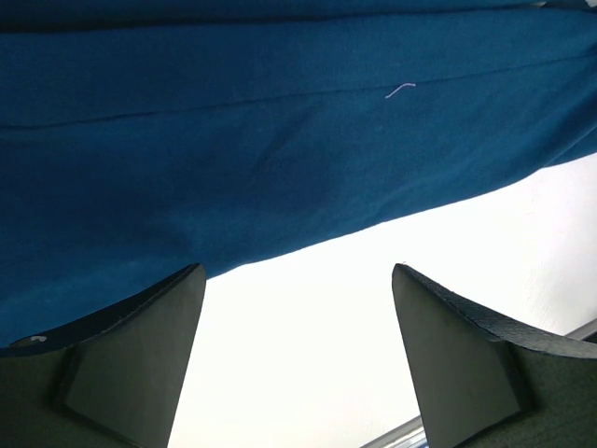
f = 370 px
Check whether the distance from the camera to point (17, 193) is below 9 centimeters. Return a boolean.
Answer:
False
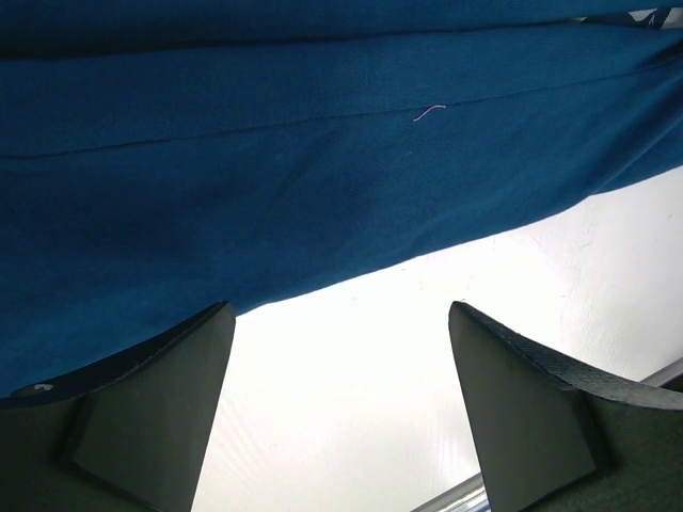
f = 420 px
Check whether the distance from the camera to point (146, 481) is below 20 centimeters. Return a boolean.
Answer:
True
